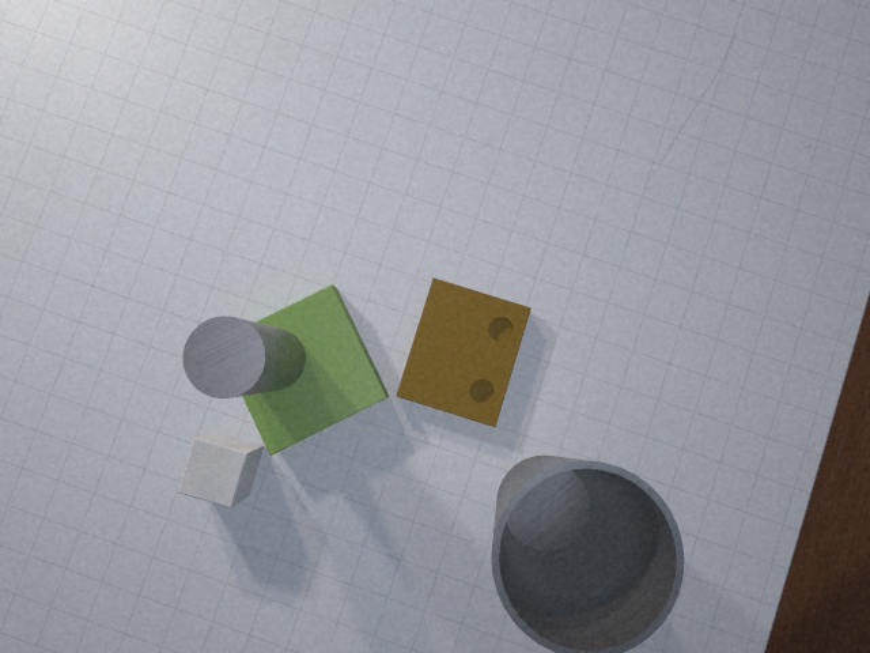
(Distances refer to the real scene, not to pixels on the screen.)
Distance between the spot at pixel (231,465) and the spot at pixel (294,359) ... 6.2 cm
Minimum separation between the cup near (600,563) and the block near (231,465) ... 12.4 cm
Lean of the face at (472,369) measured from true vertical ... 90°
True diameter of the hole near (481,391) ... 1.3 cm
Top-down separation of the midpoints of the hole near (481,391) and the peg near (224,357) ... 10.9 cm
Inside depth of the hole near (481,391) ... 0.5 cm
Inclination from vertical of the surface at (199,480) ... 90°
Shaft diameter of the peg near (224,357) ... 3.3 cm
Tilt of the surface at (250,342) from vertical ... 90°
